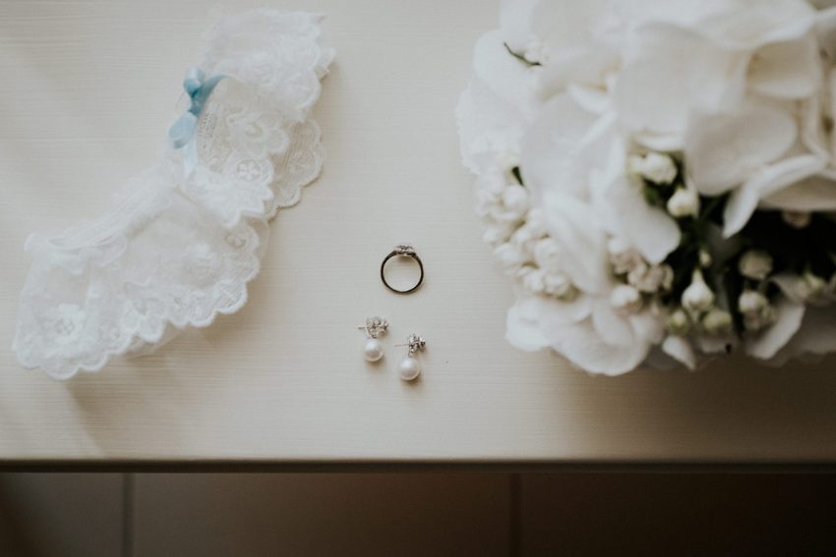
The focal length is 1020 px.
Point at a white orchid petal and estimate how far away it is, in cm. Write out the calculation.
Position in the image: (680, 78)
Endpoints: (614, 97), (747, 57)
Size in the image = √((747 - 614)² + (97 - 57)²) = 139 px
Physical size ≈ 4.8 cm
Distance = focal length × physical size / size in the image = 1020 × 4.8 / 139 = 35.2 cm
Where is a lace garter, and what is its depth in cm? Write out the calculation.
Position in the image: (184, 204)
Endpoints: (51, 375), (317, 19)
Size in the image = √((317 - 51)² + (375 - 19)²) = 444 px
Physical size ≈ 20.3 cm
Distance = focal length × physical size / size in the image = 1020 × 20.3 / 444 = 46.6 cm
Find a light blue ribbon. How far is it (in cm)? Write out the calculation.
Position in the image: (192, 115)
Endpoints: (186, 175), (202, 70)
Size in the image = √((202 - 186)² + (175 - 70)²) = 106 px
Physical size ≈ 4.8 cm
Distance = focal length × physical size / size in the image = 1020 × 4.8 / 106 = 46.2 cm
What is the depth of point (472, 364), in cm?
46.7
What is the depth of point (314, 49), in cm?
47.4
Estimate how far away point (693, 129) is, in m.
0.345
